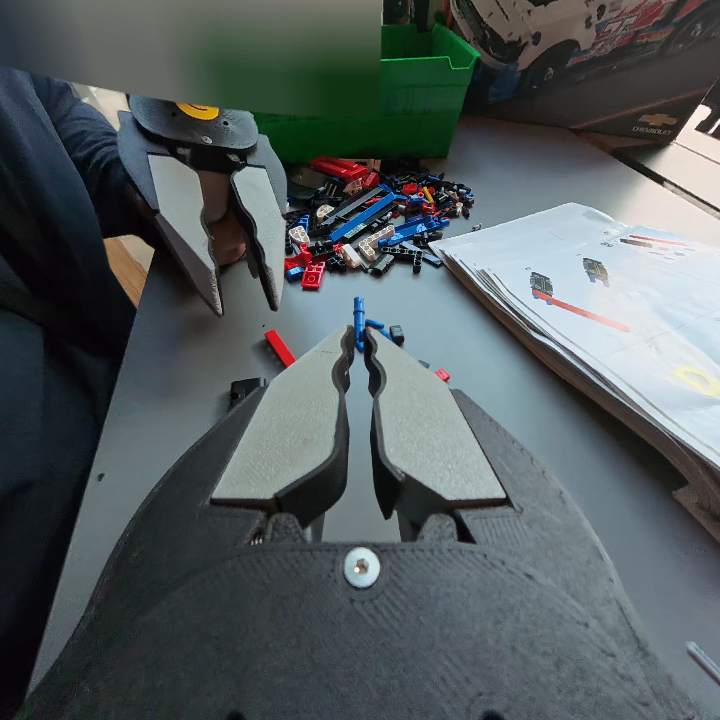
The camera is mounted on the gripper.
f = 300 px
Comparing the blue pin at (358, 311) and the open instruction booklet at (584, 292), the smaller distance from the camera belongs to the blue pin.
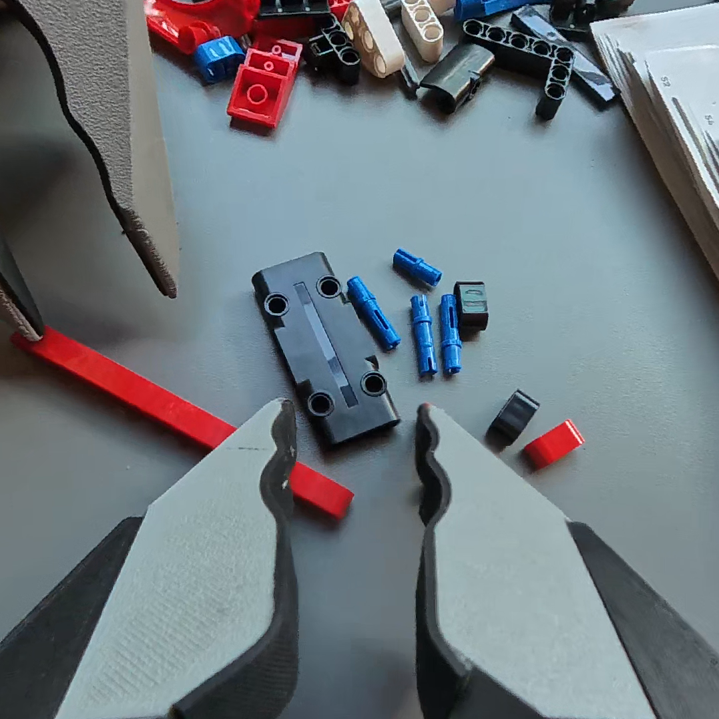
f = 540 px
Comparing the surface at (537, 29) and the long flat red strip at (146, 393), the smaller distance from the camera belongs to the long flat red strip at (146, 393).
